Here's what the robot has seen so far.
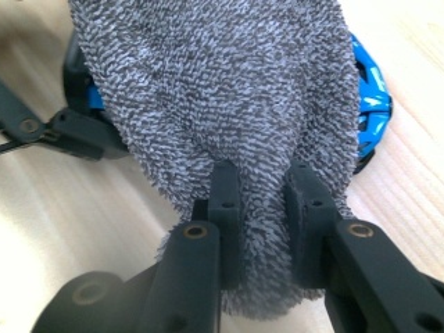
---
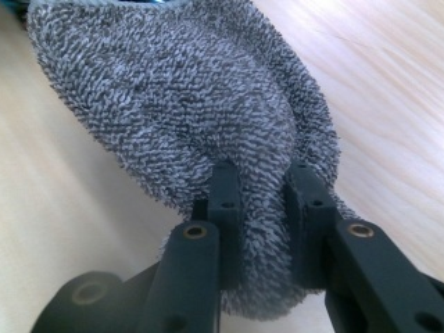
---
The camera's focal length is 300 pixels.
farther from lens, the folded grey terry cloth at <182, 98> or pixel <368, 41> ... Pixel <368, 41>
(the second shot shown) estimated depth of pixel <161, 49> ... 10.3 cm
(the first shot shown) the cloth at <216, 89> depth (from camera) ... 10.2 cm
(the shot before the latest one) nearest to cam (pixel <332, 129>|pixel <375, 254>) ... Pixel <375, 254>
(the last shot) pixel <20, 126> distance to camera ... 17.7 cm
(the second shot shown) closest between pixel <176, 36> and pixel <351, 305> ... Pixel <351, 305>
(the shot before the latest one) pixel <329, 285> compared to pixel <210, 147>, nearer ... Pixel <329, 285>
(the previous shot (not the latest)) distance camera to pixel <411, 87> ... 16.2 cm
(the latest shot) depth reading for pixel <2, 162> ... 16.8 cm
